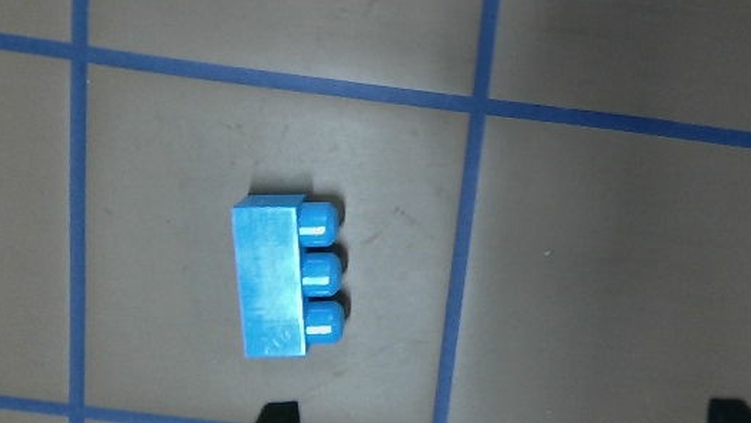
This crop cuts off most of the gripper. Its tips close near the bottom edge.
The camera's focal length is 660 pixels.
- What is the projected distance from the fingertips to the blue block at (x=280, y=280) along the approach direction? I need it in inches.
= 9.0
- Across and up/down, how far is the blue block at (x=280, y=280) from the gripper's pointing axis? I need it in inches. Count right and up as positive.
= -4.6, -1.3
